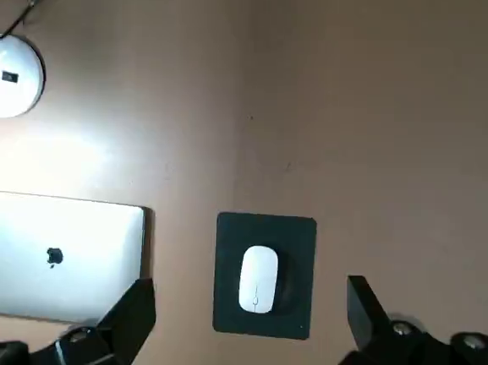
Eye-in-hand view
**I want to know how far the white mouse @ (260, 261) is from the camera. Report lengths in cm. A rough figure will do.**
The depth is 53 cm.

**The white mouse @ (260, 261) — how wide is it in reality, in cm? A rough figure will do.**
Just about 6 cm.

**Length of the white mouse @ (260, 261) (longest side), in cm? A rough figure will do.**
About 10 cm.

